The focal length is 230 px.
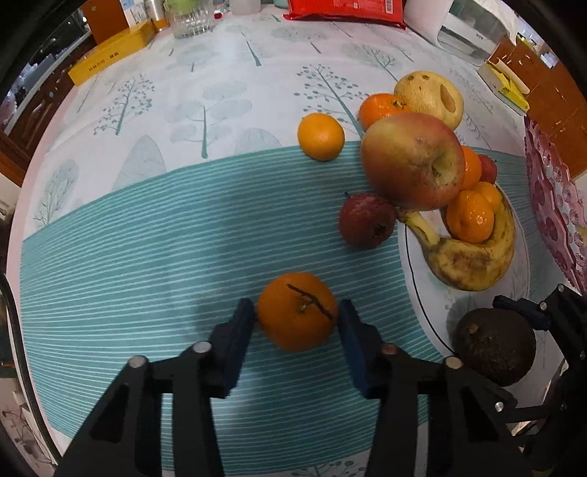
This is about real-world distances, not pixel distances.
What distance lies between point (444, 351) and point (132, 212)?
0.254m

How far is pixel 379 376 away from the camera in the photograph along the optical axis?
0.066m

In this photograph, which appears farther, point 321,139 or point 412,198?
point 321,139

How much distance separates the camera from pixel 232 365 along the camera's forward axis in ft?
0.254

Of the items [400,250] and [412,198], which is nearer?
[412,198]

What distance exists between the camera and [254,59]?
0.192 metres

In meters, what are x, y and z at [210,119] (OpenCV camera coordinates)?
(-0.070, -0.111, 0.162)

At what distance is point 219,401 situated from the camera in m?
0.112

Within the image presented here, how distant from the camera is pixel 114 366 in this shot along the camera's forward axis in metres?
0.108

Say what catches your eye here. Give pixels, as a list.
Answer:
- glass jar (191, 18)
- yellow box (112, 55)

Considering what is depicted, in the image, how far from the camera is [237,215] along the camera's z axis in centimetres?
14.2

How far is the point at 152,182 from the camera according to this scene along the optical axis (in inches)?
5.68

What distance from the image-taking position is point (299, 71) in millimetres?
187

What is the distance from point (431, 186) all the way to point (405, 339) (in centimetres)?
9.8

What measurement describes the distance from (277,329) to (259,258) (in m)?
0.050

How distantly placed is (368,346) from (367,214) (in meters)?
0.068

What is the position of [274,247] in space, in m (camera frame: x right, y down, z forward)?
(-0.011, -0.001, 0.138)

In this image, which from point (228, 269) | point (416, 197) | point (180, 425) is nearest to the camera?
point (180, 425)
